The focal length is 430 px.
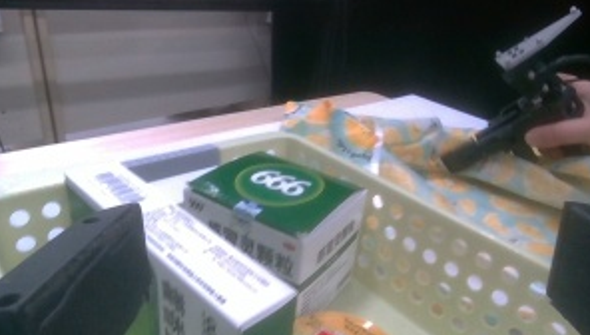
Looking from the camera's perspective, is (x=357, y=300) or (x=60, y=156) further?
(x=60, y=156)

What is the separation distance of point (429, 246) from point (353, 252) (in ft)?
0.181

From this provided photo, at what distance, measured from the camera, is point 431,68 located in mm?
1152

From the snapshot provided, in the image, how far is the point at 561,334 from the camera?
206 millimetres

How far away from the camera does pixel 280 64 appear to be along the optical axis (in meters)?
1.561

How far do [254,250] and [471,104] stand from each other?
956 millimetres

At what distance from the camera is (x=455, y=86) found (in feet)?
3.575

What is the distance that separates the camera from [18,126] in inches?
54.76

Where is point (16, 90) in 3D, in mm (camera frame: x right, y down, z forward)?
(-855, -235, 1359)

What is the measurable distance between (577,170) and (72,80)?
4.890 ft

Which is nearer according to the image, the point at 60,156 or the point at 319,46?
the point at 60,156

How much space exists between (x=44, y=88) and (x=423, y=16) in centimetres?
117.4

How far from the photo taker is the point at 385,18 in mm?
1284

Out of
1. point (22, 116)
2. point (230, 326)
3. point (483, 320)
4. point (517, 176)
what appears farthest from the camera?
point (22, 116)

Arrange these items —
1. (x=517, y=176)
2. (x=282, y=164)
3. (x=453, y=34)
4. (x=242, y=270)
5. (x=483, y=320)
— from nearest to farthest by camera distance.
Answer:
(x=242, y=270) < (x=483, y=320) < (x=282, y=164) < (x=517, y=176) < (x=453, y=34)

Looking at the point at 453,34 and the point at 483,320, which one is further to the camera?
the point at 453,34

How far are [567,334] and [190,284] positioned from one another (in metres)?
0.183

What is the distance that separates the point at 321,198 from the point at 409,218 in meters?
0.057

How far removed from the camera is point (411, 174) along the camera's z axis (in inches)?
18.91

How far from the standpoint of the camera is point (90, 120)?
1.542m

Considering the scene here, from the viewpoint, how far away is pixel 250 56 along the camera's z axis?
1852 mm

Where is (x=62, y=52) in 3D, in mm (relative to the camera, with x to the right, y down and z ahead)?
(-743, -366, 1419)

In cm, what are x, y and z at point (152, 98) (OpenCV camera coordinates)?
(-53.6, -25.7, 165.9)
